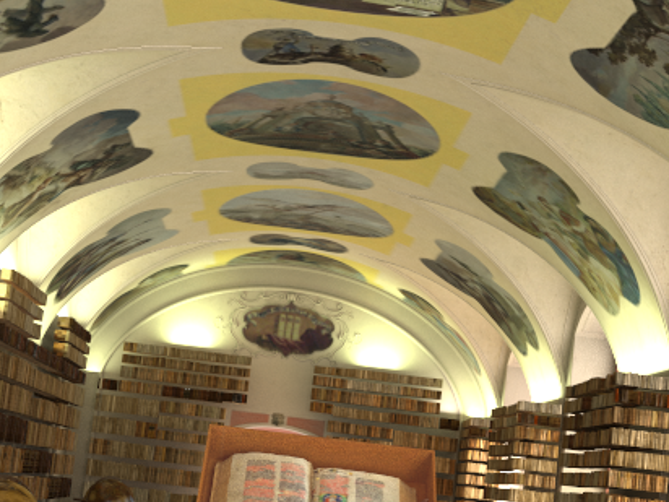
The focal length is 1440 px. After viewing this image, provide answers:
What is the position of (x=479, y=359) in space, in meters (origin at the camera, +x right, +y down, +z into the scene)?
(3.71, 2.79, 36.99)

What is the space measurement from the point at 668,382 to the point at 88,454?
67.7 ft

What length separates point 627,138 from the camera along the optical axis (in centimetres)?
1977

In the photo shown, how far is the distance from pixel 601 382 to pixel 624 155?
3884 millimetres

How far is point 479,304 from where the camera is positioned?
107ft

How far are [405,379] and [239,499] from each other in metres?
30.5

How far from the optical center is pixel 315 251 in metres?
36.2

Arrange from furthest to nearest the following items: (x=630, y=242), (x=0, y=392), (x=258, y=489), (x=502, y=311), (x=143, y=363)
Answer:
1. (x=143, y=363)
2. (x=502, y=311)
3. (x=0, y=392)
4. (x=630, y=242)
5. (x=258, y=489)

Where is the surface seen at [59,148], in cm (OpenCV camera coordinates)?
(-421, -156, 2190)

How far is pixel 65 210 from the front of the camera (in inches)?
1102

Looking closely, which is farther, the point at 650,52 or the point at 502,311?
the point at 502,311

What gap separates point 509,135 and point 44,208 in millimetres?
8360

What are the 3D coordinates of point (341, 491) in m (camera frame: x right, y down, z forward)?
(0.04, 1.26, 7.55)

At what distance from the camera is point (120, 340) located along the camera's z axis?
38.3 metres

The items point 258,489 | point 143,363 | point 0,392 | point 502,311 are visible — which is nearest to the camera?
point 258,489

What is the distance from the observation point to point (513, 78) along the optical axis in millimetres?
18622

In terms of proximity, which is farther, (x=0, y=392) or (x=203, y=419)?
(x=203, y=419)

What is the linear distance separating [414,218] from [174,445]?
12.3 m

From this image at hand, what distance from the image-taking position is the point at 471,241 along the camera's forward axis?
28.2 metres

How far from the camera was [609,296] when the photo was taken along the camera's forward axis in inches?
929

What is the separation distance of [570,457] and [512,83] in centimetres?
733

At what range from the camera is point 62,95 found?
66.0 feet

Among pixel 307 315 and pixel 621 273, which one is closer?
pixel 621 273
